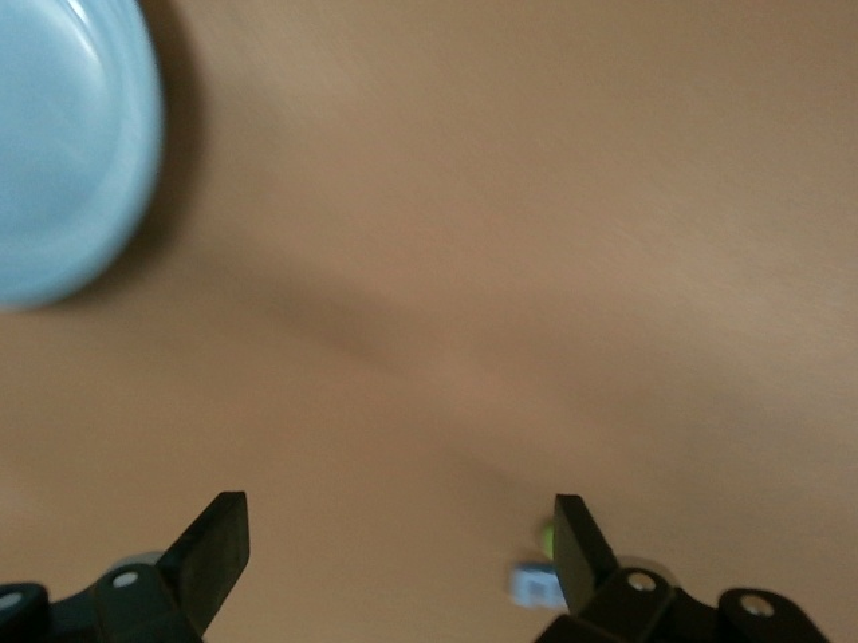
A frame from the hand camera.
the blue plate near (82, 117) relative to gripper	Left by 6 inches; up by 6 inches; forward by 4 inches
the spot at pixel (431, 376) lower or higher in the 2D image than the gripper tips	Higher
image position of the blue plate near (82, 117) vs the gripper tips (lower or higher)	Higher
